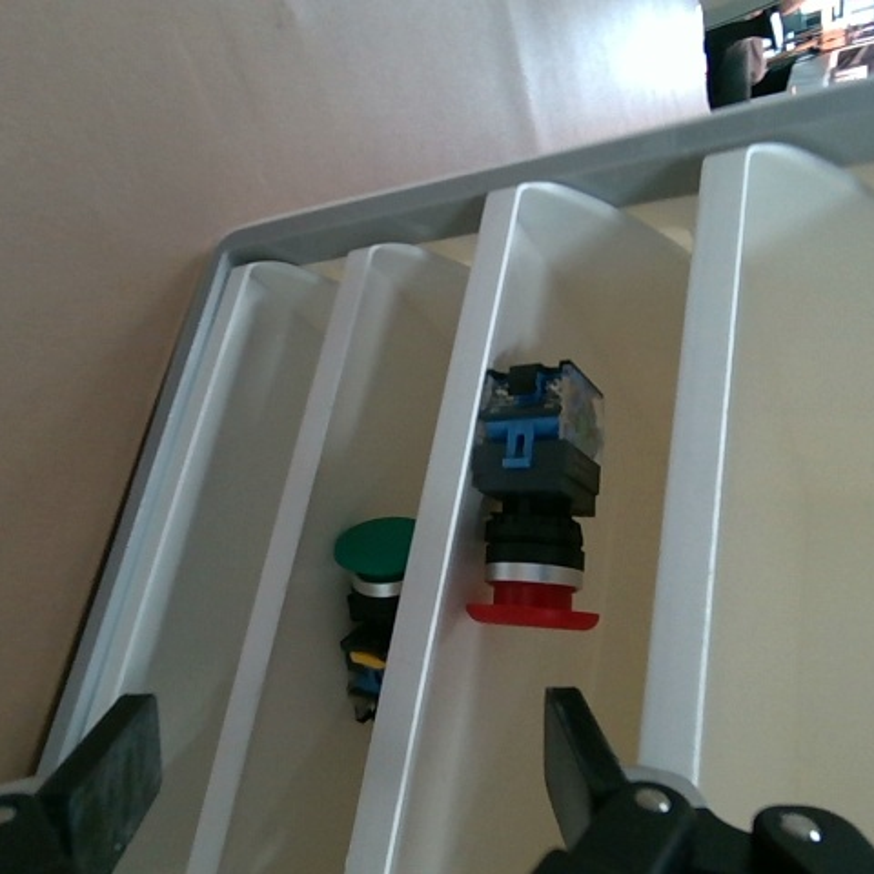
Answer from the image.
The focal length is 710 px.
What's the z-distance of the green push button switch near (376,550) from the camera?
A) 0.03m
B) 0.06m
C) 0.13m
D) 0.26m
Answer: D
